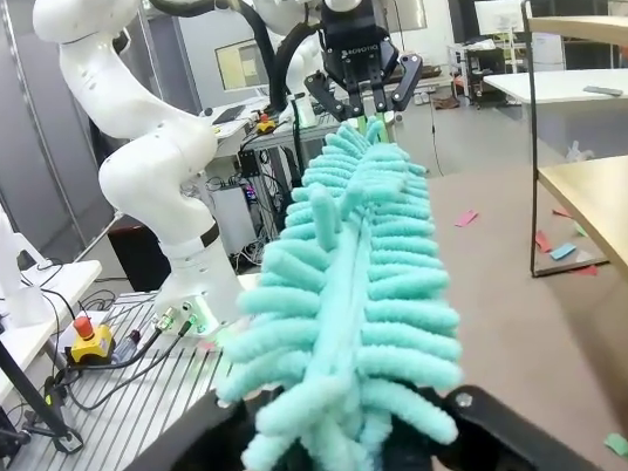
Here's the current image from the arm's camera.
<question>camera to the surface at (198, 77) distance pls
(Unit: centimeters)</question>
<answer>524.8 centimeters</answer>
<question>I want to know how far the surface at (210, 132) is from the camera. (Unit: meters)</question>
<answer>0.772 meters</answer>
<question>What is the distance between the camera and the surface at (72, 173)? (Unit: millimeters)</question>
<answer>3298 millimeters</answer>
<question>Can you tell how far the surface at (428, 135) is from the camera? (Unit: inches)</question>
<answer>159.1 inches</answer>
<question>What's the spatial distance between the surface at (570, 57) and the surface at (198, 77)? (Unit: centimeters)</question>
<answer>511.2 centimeters</answer>
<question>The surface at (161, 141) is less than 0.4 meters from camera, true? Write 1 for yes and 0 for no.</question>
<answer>0</answer>
